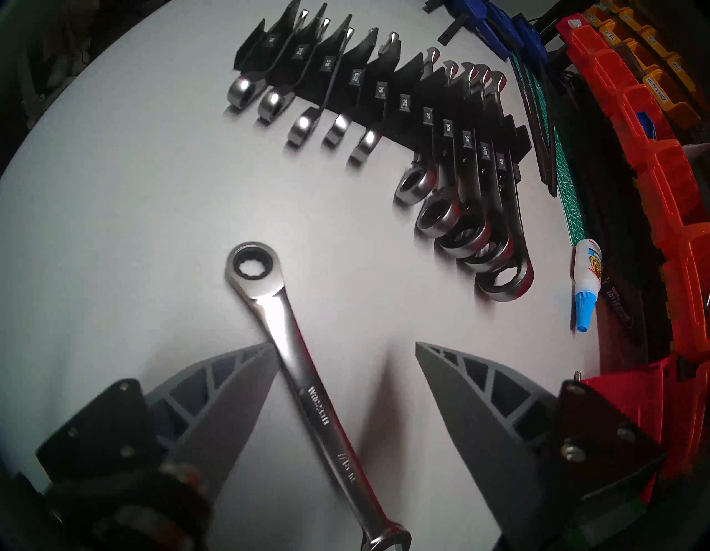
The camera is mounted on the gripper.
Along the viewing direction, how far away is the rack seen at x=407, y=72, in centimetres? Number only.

17.1

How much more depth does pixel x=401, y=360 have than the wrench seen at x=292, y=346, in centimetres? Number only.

2.7

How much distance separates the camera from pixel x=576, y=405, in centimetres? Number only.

5.6

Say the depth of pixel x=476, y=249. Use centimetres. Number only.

15.5

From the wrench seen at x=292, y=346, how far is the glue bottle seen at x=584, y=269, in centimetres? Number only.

27.9

